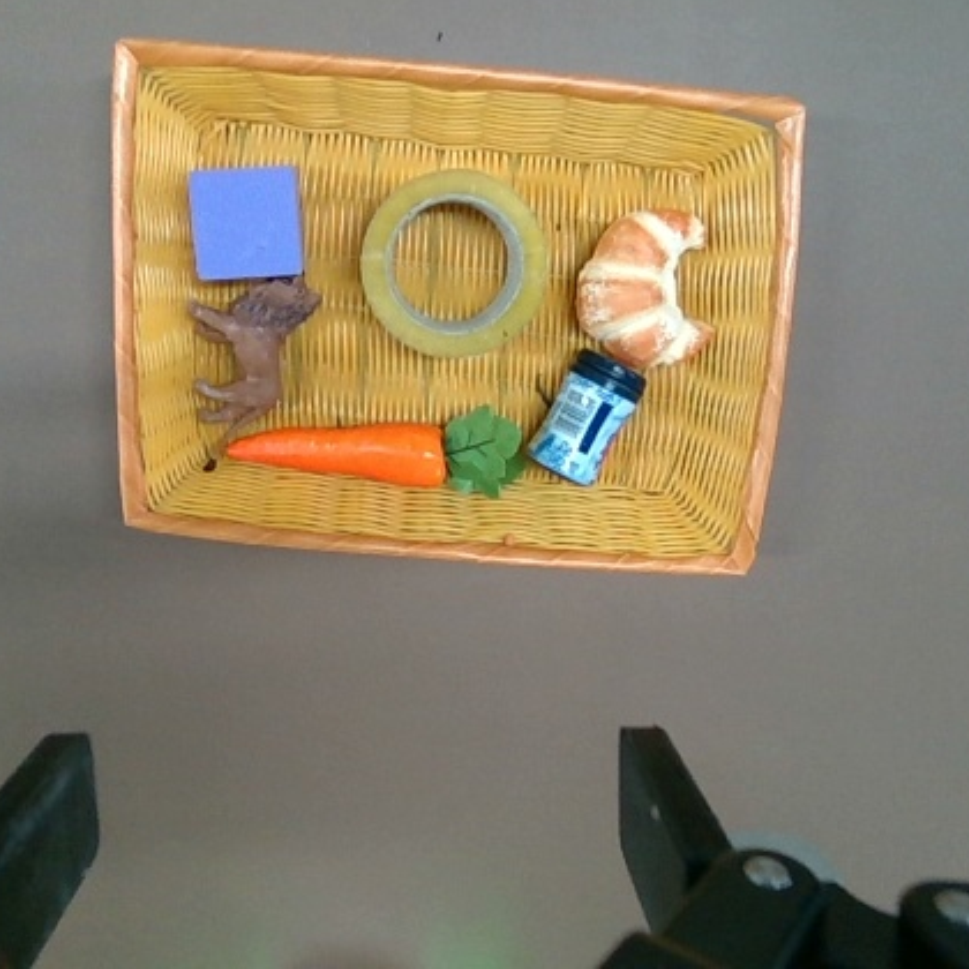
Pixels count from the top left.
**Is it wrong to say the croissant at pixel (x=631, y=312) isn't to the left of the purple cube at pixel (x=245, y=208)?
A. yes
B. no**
B.

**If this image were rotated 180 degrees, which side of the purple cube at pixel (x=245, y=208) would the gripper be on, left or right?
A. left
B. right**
A.

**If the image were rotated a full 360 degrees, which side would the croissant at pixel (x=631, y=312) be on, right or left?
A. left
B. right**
B.

